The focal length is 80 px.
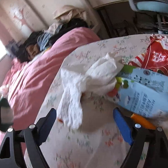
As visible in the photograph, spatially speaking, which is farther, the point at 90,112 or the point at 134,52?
the point at 134,52

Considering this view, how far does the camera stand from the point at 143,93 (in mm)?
83

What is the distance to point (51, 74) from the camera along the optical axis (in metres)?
0.291

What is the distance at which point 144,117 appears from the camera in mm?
82

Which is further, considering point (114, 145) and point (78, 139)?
point (78, 139)

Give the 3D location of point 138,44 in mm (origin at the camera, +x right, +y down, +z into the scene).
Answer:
(157, -116, 189)

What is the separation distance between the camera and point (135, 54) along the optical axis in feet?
0.572

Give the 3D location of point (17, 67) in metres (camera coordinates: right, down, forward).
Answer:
(-0.859, -0.229, 0.836)

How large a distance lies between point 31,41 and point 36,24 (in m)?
0.288

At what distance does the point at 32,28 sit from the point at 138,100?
150.5 cm

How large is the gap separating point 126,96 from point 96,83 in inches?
1.75

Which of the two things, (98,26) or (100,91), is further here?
(98,26)

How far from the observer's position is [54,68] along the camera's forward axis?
306 mm

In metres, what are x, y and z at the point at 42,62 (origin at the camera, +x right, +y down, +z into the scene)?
(-0.186, -0.096, 0.337)

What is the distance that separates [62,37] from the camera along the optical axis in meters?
0.499

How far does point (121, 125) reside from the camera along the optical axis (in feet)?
0.257

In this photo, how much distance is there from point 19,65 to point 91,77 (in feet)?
3.685

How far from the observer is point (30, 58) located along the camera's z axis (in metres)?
0.872

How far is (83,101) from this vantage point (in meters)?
0.165

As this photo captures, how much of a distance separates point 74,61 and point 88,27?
593 mm

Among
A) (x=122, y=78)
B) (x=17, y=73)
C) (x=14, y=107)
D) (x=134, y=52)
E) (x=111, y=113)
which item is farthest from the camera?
(x=17, y=73)

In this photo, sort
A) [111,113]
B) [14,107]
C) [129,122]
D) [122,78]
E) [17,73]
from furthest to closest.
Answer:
[17,73] → [14,107] → [111,113] → [122,78] → [129,122]

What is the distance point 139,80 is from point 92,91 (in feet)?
0.215
